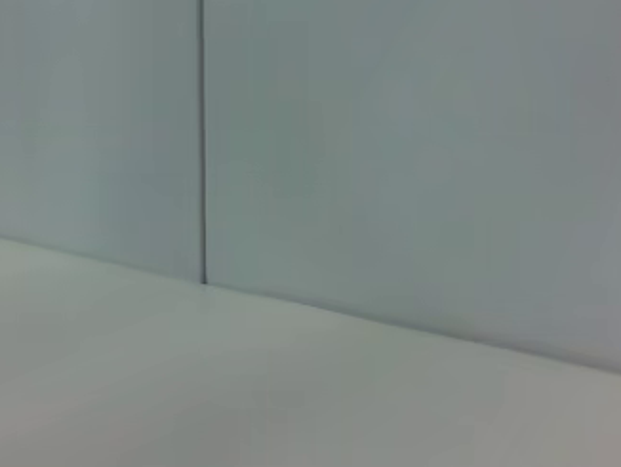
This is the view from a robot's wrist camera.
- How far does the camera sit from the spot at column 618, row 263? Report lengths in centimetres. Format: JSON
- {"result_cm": 47.4}
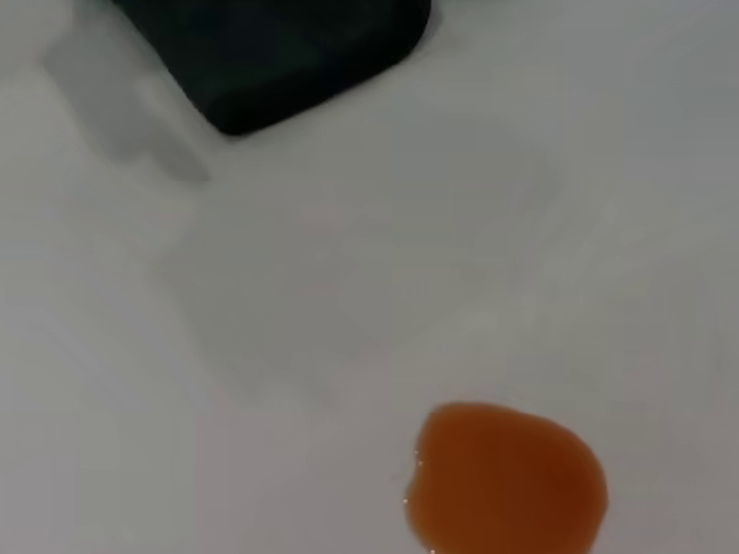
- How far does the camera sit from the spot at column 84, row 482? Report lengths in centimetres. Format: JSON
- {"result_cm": 28.1}
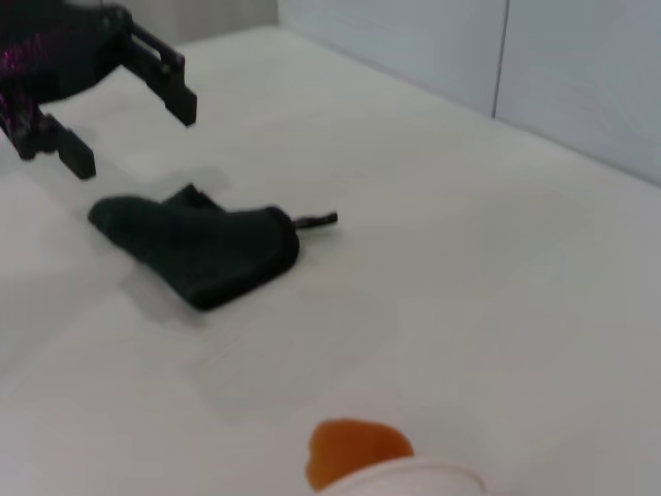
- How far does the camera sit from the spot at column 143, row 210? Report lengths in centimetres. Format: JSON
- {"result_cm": 42.7}
